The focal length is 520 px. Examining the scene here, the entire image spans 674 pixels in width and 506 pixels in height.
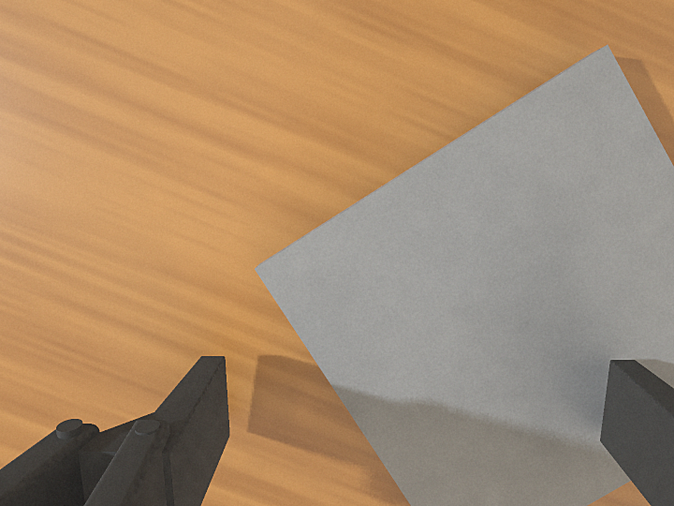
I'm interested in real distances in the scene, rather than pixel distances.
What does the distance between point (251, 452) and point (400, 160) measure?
9.3 centimetres

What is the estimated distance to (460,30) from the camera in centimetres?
13.4

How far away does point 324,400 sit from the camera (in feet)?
0.482

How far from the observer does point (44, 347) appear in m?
0.145

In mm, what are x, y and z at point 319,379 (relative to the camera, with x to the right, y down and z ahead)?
(-5, 36, 146)

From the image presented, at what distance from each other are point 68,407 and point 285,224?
0.266 feet

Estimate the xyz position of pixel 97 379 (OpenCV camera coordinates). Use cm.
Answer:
(-6.8, 3.6, 14.6)

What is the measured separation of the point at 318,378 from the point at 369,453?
2.7 cm

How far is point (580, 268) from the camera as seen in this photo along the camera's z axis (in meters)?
0.134

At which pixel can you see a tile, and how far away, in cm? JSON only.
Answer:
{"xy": [498, 296], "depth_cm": 13.5}

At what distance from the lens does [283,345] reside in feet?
0.475

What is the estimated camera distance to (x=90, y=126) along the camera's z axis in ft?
0.450

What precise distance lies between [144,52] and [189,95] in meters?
0.016

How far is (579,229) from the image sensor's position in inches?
5.22

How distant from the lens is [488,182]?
5.16 inches
